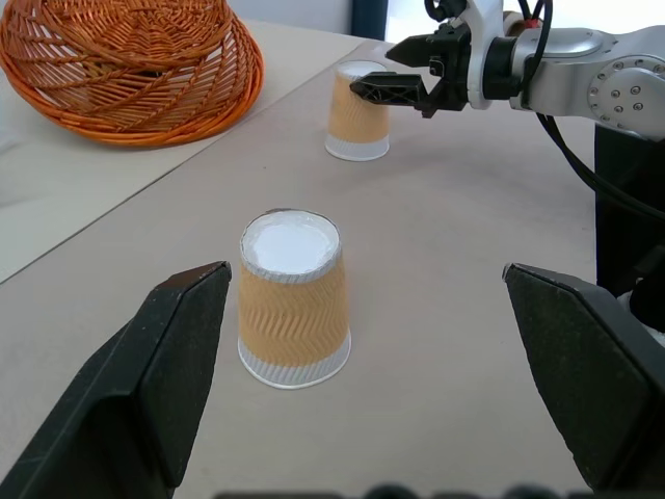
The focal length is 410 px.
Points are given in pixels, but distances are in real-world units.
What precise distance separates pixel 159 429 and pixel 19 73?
482mm

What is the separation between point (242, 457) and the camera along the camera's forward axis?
200 mm

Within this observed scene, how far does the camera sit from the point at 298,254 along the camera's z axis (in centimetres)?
19.8

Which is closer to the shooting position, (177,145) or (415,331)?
(415,331)

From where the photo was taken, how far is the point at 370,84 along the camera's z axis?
14.41 inches

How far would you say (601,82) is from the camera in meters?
0.285

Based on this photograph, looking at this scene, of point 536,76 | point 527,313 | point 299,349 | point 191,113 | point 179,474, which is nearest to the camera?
point 179,474

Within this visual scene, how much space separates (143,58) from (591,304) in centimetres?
43.7

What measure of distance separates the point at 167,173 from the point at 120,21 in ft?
0.558

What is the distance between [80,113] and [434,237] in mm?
357

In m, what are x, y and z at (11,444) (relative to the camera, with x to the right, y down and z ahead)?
(-0.163, 0.098, 0.202)

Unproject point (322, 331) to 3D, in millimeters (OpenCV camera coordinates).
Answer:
(-6, 43, 215)

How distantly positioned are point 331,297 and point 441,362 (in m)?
0.086

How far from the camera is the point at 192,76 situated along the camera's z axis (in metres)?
0.416

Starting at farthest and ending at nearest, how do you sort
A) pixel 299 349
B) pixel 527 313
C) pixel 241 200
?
pixel 241 200 > pixel 299 349 > pixel 527 313

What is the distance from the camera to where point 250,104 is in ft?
1.563

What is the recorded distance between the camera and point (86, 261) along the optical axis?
301 millimetres

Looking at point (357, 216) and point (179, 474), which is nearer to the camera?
point (179, 474)

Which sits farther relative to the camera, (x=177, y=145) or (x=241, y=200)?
(x=177, y=145)

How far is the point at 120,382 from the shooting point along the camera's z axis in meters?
0.059

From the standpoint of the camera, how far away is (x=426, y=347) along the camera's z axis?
252 millimetres

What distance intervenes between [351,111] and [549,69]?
170 millimetres

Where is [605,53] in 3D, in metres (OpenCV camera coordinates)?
(0.190, -0.138, 0.284)
